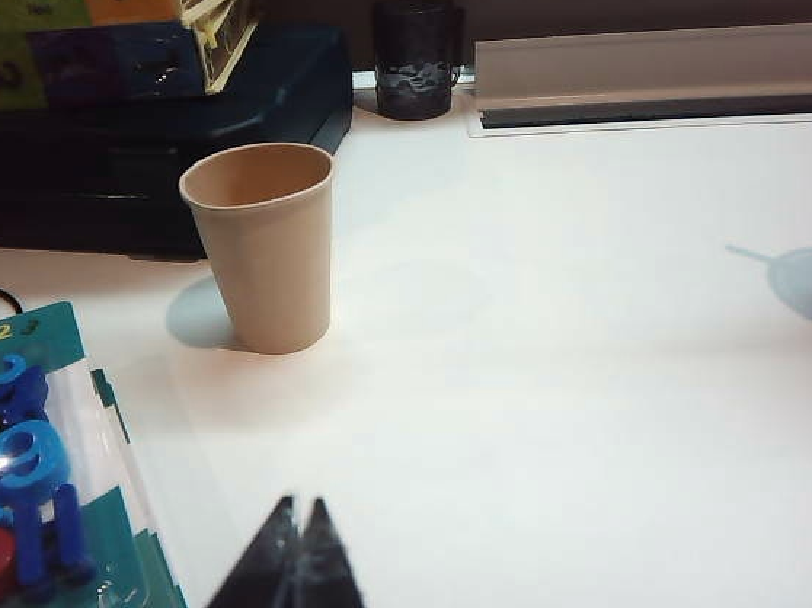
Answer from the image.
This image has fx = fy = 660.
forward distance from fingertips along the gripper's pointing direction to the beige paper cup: 206 millimetres
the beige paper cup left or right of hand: left
